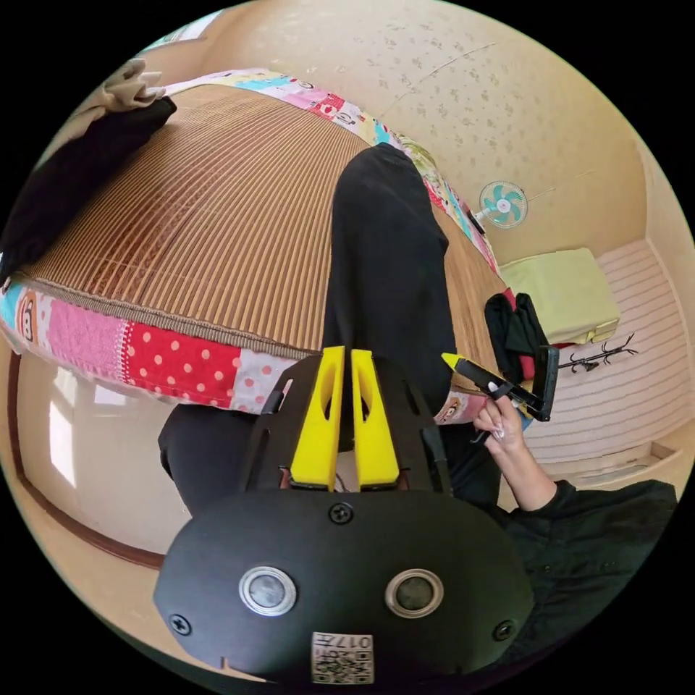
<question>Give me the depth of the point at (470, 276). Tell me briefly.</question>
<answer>Maybe 742 mm.</answer>
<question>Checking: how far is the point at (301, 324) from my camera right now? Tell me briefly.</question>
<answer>231 mm from the camera.</answer>
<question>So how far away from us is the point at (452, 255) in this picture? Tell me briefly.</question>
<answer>664 mm, roughly.</answer>
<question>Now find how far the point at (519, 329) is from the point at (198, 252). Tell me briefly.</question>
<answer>Around 956 mm.</answer>
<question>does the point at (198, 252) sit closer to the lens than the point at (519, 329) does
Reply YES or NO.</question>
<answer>YES</answer>
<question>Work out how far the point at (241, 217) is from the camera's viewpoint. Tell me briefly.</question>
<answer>214 mm or so.</answer>
